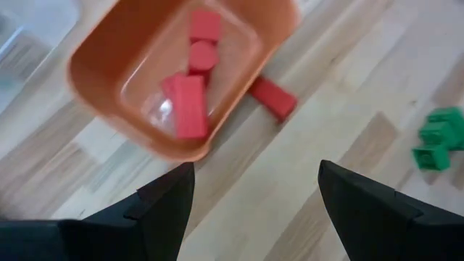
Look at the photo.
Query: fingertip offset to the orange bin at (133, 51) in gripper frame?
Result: 12.7 cm to the left, 5.2 cm up, 18.7 cm forward.
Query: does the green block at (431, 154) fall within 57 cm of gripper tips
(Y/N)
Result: Y.
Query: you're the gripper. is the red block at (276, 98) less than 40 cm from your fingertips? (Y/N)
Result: Y.
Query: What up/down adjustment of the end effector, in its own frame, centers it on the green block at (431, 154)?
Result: 7.9 cm down.
